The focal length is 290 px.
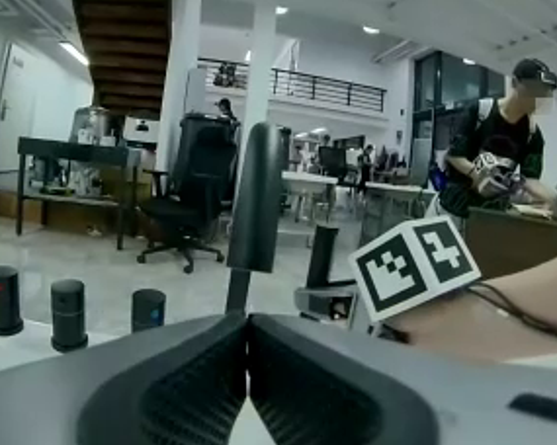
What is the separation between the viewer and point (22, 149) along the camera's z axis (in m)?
1.97

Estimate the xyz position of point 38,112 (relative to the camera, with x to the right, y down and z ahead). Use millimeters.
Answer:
(-4228, -1823, 3942)

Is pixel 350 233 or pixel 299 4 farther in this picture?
pixel 350 233

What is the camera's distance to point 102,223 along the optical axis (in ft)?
9.05

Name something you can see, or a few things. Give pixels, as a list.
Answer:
- spout (253, 198)

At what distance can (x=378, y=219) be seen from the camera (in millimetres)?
3277

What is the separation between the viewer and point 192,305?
5.665 feet

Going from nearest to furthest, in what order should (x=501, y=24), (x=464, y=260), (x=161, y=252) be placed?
1. (x=464, y=260)
2. (x=161, y=252)
3. (x=501, y=24)

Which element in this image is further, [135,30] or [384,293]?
[135,30]

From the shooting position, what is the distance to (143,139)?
3.45m

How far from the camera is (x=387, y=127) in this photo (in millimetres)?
5939

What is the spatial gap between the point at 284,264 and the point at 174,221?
1076 mm

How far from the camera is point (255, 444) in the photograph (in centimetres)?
34.8

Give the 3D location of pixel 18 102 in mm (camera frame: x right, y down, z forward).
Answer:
(-4218, -1821, 3447)

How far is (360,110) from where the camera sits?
5.74 meters

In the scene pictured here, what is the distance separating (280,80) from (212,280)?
4.68m

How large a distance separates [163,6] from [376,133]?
4.76 m

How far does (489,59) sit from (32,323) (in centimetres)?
529.3
